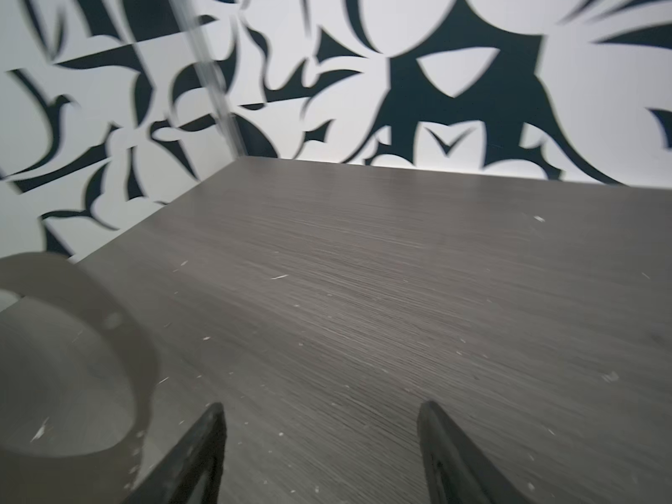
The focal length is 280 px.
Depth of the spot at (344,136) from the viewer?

The camera is 62.4 cm from the spot at (344,136).

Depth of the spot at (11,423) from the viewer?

The camera is 29.6 cm from the spot at (11,423).

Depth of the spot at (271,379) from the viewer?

The camera is 28.3 cm from the spot at (271,379).

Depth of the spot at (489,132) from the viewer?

The camera is 47.3 cm from the spot at (489,132).

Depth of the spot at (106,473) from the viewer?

The camera is 24.2 cm from the spot at (106,473).

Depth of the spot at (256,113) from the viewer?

The camera is 72.8 cm from the spot at (256,113).

